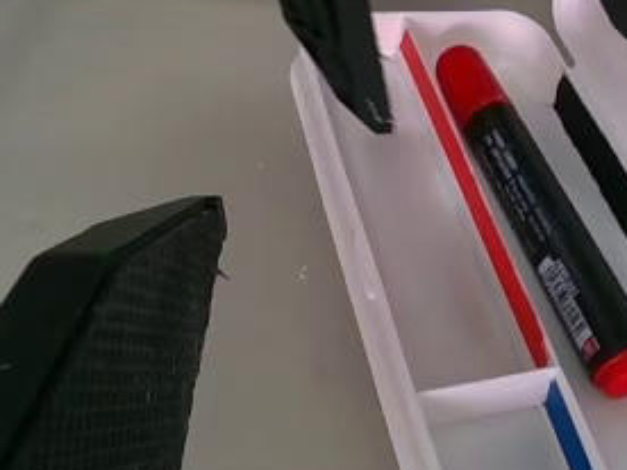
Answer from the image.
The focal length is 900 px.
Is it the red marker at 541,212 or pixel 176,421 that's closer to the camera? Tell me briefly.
Going with pixel 176,421.
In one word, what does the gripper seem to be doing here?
Grasping
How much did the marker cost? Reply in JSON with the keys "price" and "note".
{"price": null, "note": "The photo can't show what the marker cost, so I can't tell."}
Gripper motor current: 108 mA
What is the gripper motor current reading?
The gripper motor current is 108 mA.
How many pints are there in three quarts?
Six pints
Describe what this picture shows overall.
A white tray with several compartments sits on a plain greyish surface, with red and blue strips along its dividers. A dark marker with a red cap and a red end lies in one of the compartments. Two black gripper fingers, one with a ridged pad, reach in from the edges of the picture.
